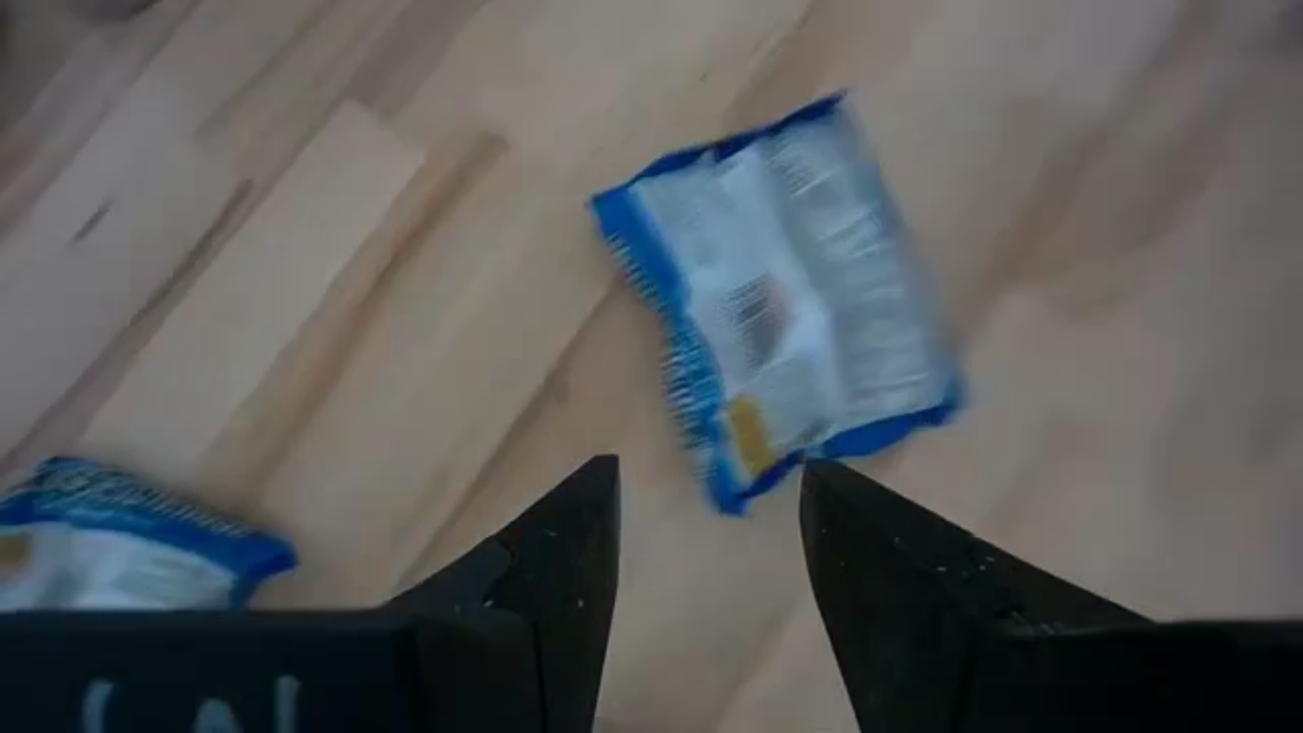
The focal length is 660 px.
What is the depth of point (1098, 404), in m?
0.290
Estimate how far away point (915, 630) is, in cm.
6.8
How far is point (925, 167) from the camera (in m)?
0.288
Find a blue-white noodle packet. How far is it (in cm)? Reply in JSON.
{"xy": [754, 231], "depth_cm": 24.2}
